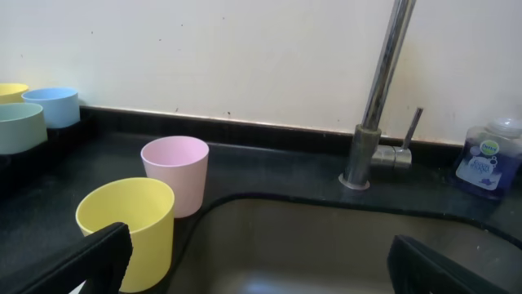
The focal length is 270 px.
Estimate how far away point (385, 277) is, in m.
0.30
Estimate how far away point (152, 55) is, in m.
0.46
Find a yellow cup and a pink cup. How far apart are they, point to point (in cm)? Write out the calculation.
Yellow cup: pixel (133, 201), depth ≈ 26.0 cm
Pink cup: pixel (174, 155), depth ≈ 34.1 cm
Gap in the image plane ≈ 4.5 cm
Depth gap = 34.1 − 26.0 = 8.1 cm
Distance = √(gap in the image plane² + depth gap²) = √(4.5² + 8.1²) = 9.3 cm
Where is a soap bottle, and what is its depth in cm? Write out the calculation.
Location: (488, 162)
Edges: (476, 194), (505, 118)
Size in the image = √((505 − 476)² + (194 − 118)²) = 81 px
Physical size ≈ 11.5 cm
Distance from the camera = focal length × physical size ÷ size in the image = 270 × 11.5 ÷ 81 = 38.3 cm
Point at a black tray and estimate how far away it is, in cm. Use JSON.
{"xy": [24, 164], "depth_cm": 36.0}
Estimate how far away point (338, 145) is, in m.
0.48
